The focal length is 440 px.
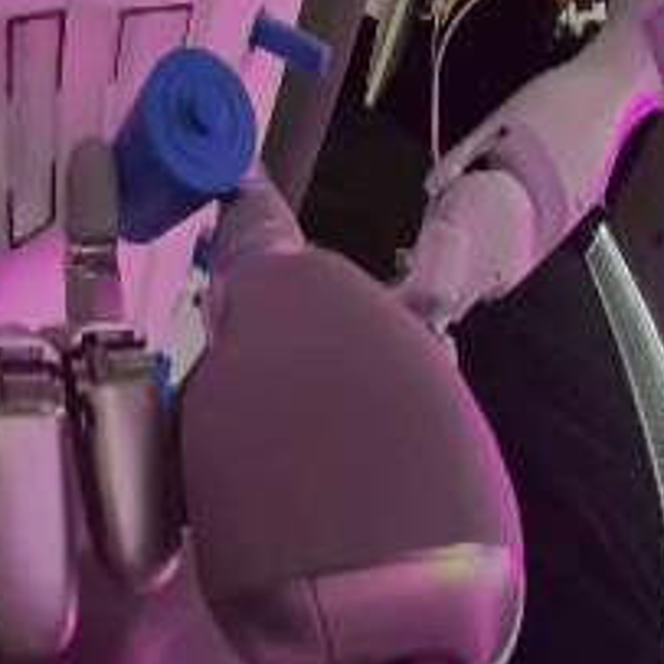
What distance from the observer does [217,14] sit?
170 millimetres

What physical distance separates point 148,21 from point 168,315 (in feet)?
0.671

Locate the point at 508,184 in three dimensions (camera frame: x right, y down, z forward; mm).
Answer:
(153, -93, 362)

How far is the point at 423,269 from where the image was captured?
1.187ft

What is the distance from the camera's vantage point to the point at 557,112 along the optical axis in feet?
1.229

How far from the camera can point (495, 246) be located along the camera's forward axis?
0.363m

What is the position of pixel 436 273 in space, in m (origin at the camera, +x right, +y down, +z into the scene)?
(0.084, -0.036, 0.357)

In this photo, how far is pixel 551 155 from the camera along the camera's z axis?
0.367m

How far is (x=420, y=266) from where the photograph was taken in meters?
0.364

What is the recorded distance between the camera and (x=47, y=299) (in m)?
0.143

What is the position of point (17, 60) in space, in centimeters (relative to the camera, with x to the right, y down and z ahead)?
(-6.7, -4.9, 7.2)

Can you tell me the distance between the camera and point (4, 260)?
0.111 meters

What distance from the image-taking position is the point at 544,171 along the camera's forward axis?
367mm
